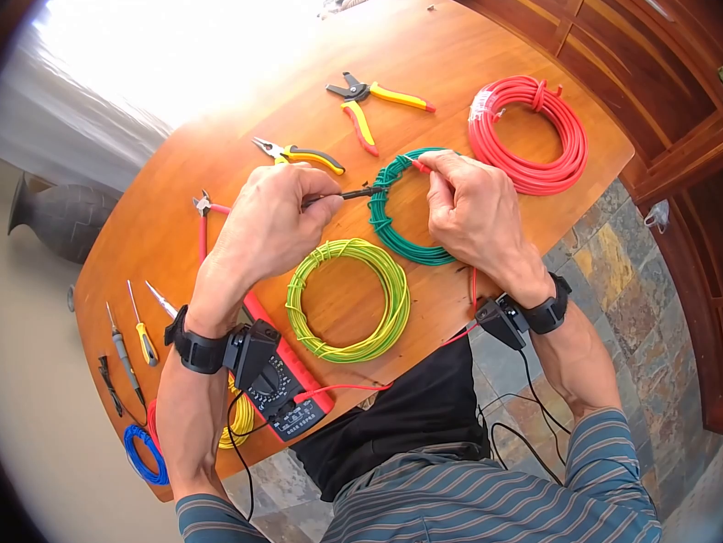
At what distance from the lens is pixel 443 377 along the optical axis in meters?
0.470

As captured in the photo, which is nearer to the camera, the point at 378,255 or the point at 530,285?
the point at 530,285

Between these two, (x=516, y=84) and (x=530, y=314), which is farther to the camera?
(x=516, y=84)

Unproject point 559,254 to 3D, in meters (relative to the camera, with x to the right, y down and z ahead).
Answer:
(0.795, -0.068, 0.932)

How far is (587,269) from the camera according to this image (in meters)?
0.899

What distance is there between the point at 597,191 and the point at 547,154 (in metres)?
0.094

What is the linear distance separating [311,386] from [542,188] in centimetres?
35.9

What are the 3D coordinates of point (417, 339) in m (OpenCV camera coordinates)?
(0.061, 0.076, 0.302)

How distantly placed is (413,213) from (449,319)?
0.130 metres

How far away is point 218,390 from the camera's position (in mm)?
225

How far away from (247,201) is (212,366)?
138mm

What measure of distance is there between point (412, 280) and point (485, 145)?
0.184 metres

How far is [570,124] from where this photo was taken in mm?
257

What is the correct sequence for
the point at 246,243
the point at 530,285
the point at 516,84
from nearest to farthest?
the point at 246,243 → the point at 530,285 → the point at 516,84

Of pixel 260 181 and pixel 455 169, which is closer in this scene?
pixel 260 181

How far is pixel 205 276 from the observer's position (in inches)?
7.56

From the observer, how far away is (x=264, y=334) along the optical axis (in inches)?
8.91

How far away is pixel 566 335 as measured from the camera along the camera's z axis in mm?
218

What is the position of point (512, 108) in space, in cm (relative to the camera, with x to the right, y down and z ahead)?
(20.9, -23.3, 30.8)

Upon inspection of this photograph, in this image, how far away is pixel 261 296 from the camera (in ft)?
1.122

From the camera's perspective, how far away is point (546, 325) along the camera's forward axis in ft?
0.738

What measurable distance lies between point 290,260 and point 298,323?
118mm

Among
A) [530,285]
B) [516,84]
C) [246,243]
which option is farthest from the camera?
[516,84]
